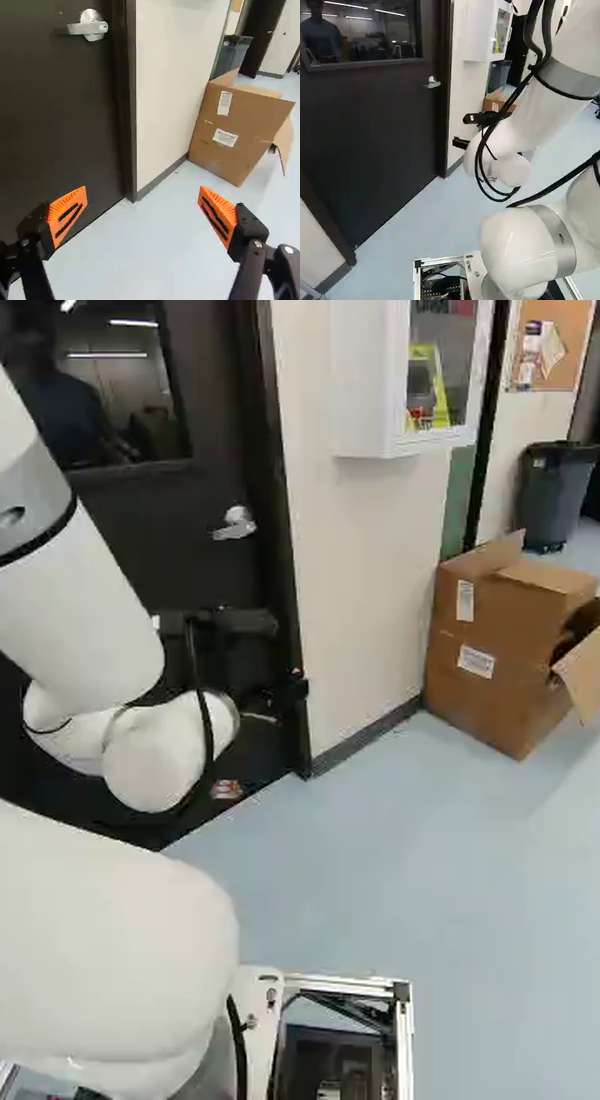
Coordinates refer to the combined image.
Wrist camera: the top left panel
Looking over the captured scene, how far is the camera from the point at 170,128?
1.021 metres

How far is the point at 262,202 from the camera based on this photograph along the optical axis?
1.143 m

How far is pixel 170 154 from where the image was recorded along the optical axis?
116.8 cm

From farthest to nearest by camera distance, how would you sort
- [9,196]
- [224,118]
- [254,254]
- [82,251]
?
[224,118], [82,251], [9,196], [254,254]

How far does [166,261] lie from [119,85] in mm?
917

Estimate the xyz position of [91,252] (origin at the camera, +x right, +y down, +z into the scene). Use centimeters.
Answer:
(-33.3, 57.6, 78.6)

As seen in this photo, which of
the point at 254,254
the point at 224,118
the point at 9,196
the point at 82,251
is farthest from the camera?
the point at 224,118

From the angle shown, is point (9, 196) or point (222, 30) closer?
point (9, 196)

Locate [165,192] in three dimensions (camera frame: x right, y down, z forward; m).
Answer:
(0.118, 0.329, 1.136)

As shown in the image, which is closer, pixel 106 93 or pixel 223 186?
pixel 106 93

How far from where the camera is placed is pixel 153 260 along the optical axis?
78.3 centimetres

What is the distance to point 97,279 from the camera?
2.279 feet

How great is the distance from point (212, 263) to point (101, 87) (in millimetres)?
1039

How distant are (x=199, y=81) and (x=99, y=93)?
720 millimetres

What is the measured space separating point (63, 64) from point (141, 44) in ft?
1.000

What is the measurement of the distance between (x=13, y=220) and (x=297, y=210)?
1.714 meters

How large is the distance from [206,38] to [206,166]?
0.934 meters

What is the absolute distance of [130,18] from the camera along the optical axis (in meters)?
0.504

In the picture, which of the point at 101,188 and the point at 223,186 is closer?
the point at 101,188

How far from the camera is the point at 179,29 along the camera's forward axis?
27.74 inches

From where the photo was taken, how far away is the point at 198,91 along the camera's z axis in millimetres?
1085

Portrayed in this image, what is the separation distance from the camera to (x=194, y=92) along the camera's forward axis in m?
1.051

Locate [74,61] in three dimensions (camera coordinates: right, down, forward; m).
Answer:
(-0.255, -0.295, 0.490)
